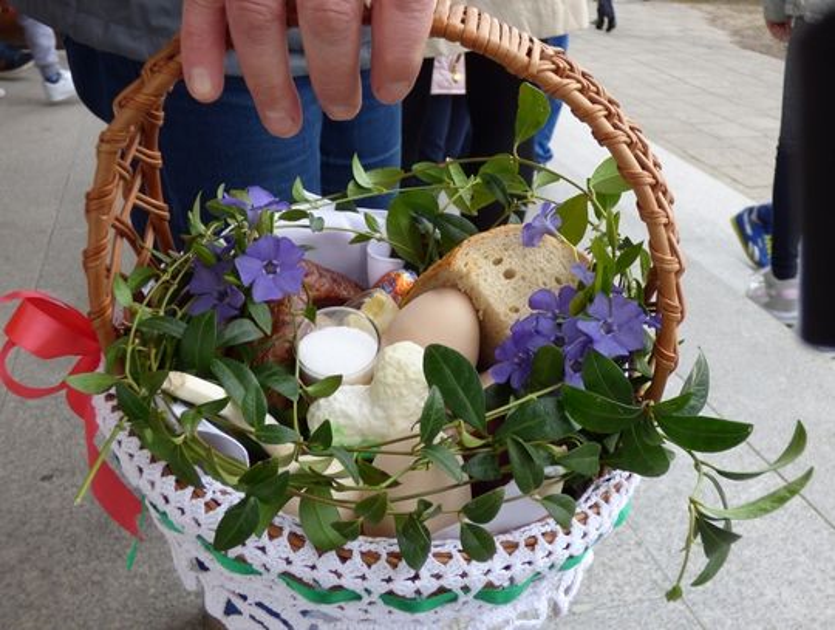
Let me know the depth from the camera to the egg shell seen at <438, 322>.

63.4 centimetres.

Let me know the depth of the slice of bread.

64.6 centimetres.

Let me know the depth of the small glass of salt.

64.3 centimetres.

